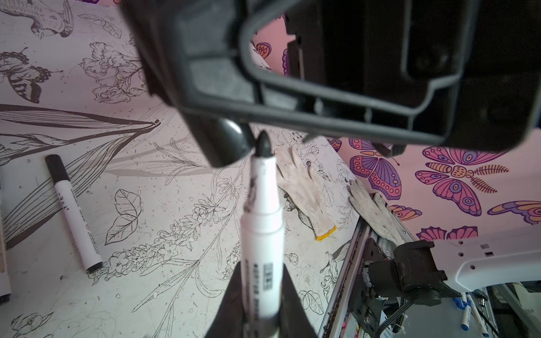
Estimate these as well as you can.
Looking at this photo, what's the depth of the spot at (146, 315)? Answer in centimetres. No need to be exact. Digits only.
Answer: 21
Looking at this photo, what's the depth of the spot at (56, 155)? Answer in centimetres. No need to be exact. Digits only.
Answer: 23
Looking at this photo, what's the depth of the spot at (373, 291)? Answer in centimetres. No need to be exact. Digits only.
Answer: 39
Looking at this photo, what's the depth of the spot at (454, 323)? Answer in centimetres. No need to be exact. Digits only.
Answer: 52
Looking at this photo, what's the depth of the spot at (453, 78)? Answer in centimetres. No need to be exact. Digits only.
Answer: 5
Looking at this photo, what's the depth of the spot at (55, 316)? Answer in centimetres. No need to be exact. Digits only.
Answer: 18
